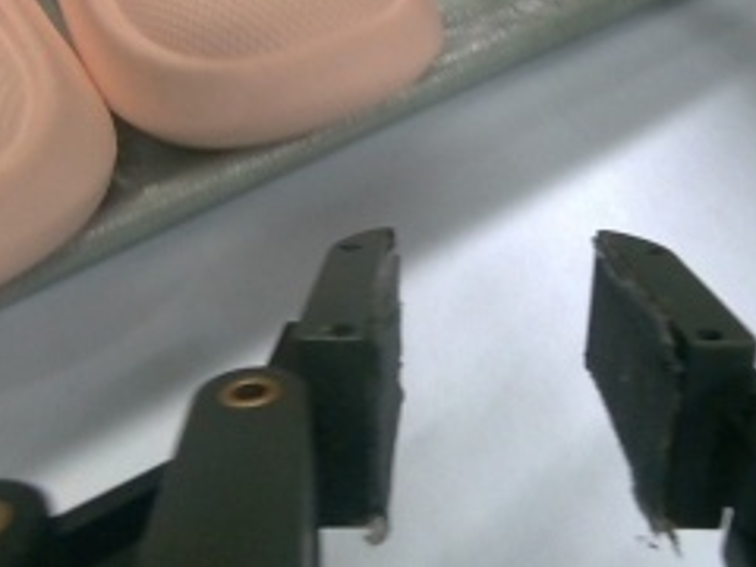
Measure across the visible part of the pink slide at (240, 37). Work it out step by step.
Actual size: about 8.7 cm
Endpoints: (74, 37), (439, 37)
Apparent size = 439 - 74 = 365 px
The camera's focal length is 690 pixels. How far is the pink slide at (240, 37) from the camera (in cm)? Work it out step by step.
Distance from the camera = focal length * actual size / apparent size = 690 * 8.7 / 365 = 16.4 cm
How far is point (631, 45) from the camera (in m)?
0.22
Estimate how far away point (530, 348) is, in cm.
15.5
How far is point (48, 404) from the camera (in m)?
0.14
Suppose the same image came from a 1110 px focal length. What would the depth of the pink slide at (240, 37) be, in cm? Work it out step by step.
Distance from the camera = focal length * actual size / apparent size = 1110 * 8.7 / 365 = 26.5 cm
